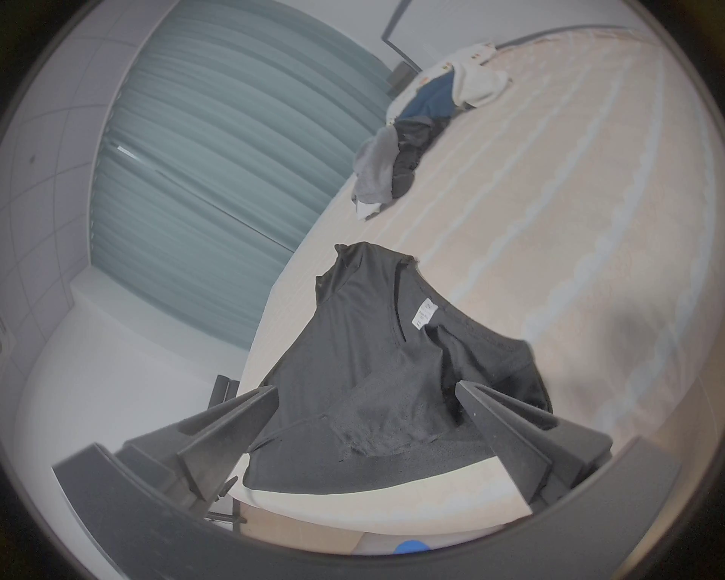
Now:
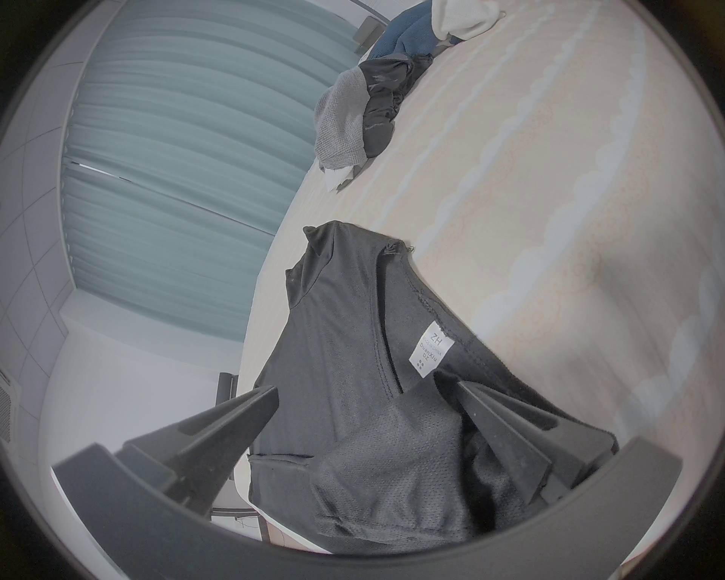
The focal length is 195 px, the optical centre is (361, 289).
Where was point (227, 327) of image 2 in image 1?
[231, 332]
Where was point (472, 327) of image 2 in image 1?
[448, 300]
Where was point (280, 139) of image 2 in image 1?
[311, 165]
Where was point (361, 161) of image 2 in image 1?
[387, 200]
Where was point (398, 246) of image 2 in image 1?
[410, 258]
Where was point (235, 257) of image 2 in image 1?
[253, 265]
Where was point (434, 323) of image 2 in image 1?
[428, 299]
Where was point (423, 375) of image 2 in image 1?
[419, 328]
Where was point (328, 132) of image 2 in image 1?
[366, 175]
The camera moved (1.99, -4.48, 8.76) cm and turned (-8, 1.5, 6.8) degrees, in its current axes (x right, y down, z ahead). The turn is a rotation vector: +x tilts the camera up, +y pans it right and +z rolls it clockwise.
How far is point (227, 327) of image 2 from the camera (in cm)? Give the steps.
Same point in image 1: (231, 332)
Lens distortion: too large to triangulate
Depth by eye ≈ 218.2 cm
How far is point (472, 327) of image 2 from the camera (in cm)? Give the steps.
Same point in image 1: (448, 300)
Lens distortion: too large to triangulate
Depth by eye ≈ 9.6 cm
